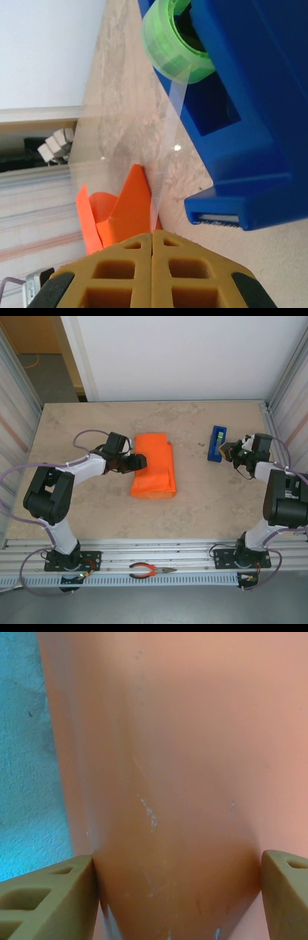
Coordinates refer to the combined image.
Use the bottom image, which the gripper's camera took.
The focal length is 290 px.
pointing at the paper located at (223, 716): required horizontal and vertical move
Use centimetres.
1.2cm right, 4.8cm up

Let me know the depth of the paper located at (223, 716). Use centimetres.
7.8cm

